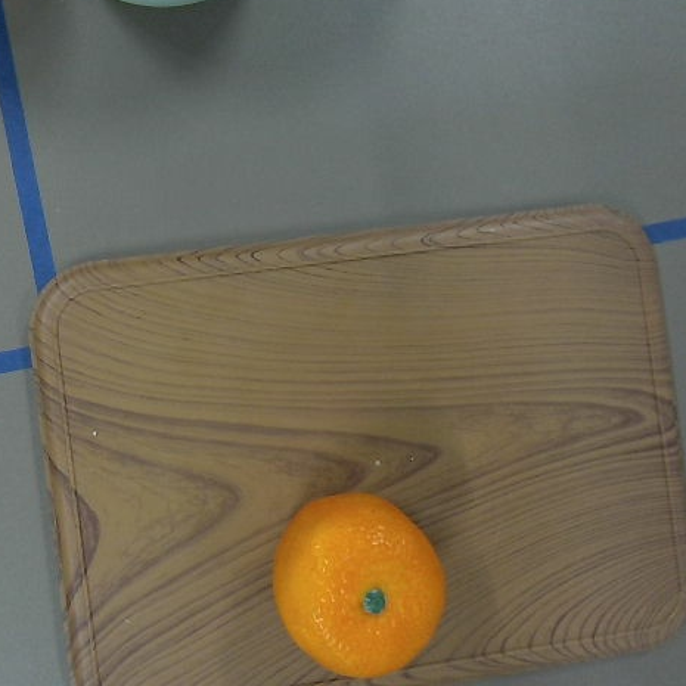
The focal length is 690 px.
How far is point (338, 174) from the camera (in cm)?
33.5
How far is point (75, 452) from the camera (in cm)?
31.5
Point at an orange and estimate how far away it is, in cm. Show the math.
Pixel: (360, 586)
Opposite edges: (292, 520), (421, 649)
Span in pixels = √((421 - 292)² + (649 - 520)²) = 182 px
Actual span ≈ 7.2 cm
Depth = focal length × actual span / span in pixels = 690 × 7.2 / 182 = 27.3 cm
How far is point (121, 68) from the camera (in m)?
0.330
